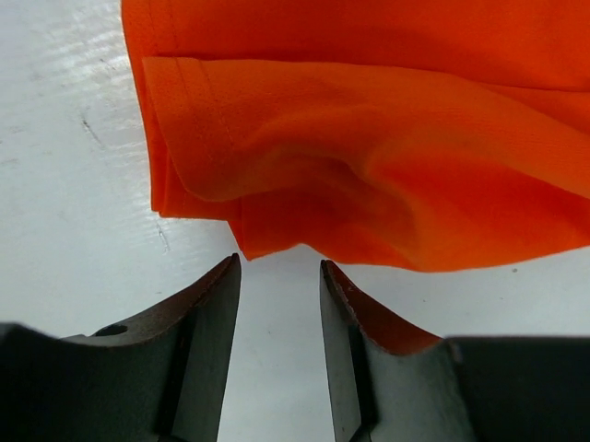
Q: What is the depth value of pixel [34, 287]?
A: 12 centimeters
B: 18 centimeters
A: B
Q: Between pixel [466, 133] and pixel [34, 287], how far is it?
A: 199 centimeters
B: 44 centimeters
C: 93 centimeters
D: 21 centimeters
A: D
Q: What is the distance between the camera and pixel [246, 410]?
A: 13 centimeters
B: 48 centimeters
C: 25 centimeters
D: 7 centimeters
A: C
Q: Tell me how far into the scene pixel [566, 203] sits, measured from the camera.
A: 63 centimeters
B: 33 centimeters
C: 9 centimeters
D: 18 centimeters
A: D
